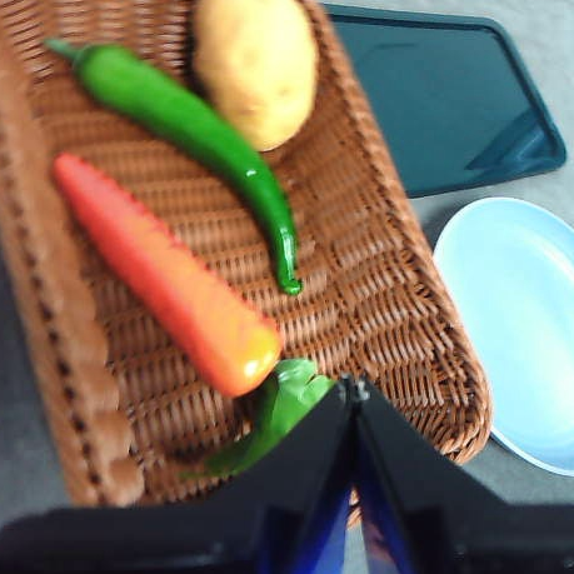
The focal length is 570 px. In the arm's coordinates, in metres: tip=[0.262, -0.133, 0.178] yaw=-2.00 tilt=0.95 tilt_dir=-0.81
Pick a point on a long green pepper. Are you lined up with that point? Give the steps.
Long green pepper: pixel (199, 130)
Spot straight below the gripper: (194, 488)
Error right in the picture ≈ -0.028 m
Error up in the picture ≈ 0.167 m
Picture right, in the arm's axes = (cos(yaw), sin(yaw)) = (cos(-2.00), sin(-2.00)) = (-0.416, -0.909)
Picture up, in the arm's axes = (-sin(yaw), cos(yaw)) = (0.909, -0.416)
Move = error right × picture right + error up × picture up = -0.028 × (-0.416, -0.909) + 0.167 × (0.909, -0.416) = (0.163, -0.044) m
New position = tip + move = (0.262, -0.133) + (0.163, -0.044) = (0.425, -0.177) m
Distance to move = √(0.163² + (-0.044)²) = 0.169 m
Lined up (within 0.02 m)? 0.169 ≥ 0.02, so no
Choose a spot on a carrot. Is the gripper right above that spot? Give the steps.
Carrot: pixel (155, 274)
Spot straight below the gripper: (194, 488)
Error right in the picture ≈ -0.036 m
Error up in the picture ≈ 0.084 m
Picture right, in the arm's axes = (cos(yaw), sin(yaw)) = (cos(-2.00), sin(-2.00)) = (-0.416, -0.909)
Picture up, in the arm's axes = (-sin(yaw), cos(yaw)) = (0.909, -0.416)
Move = error right × picture right + error up × picture up = -0.036 × (-0.416, -0.909) + 0.084 × (0.909, -0.416) = (0.091, -0.002) m
New position = tip + move = (0.262, -0.133) + (0.091, -0.002) = (0.353, -0.135) m
Distance to move = √(0.091² + (-0.002)²) = 0.091 m
Lined up (within 0.02 m)? 0.091 ≥ 0.02, so no
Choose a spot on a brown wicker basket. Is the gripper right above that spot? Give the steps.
Brown wicker basket: pixel (31, 266)
Spot straight below the gripper: (194, 488)
Error right in the picture ≈ -0.081 m
Error up in the picture ≈ 0.065 m
Picture right, in the arm's axes = (cos(yaw), sin(yaw)) = (cos(-2.00), sin(-2.00)) = (-0.416, -0.909)
Picture up, in the arm's axes = (-sin(yaw), cos(yaw)) = (0.909, -0.416)
Move = error right × picture right + error up × picture up = -0.081 × (-0.416, -0.909) + 0.065 × (0.909, -0.416) = (0.093, 0.047) m
New position = tip + move = (0.262, -0.133) + (0.093, 0.047) = (0.355, -0.086) m
Distance to move = √(0.093² + 0.047²) = 0.104 m
Lined up (within 0.02 m)? 0.104 ≥ 0.02, so no
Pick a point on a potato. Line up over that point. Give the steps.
Potato: pixel (256, 55)
Spot straight below the gripper: (194, 488)
Error right in the picture ≈ -0.010 m, ignoring height (the point only appears right of the landing spot because of the viewpoint)
Error up in the picture ≈ 0.200 m
Picture right, in the arm's axes = (cos(yaw), sin(yaw)) = (cos(-2.00), sin(-2.00)) = (-0.416, -0.909)
Picture up, in the arm's axes = (-sin(yaw), cos(yaw)) = (0.909, -0.416)
Move = error right × picture right + error up × picture up = -0.010 × (-0.416, -0.909) + 0.200 × (0.909, -0.416) = (0.186, -0.074) m
New position = tip + move = (0.262, -0.133) + (0.186, -0.074) = (0.448, -0.207) m
Distance to move = √(0.186² + (-0.074)²) = 0.200 m
Lined up before the move (within 0.02 m)? 0.200 ≥ 0.02, so no
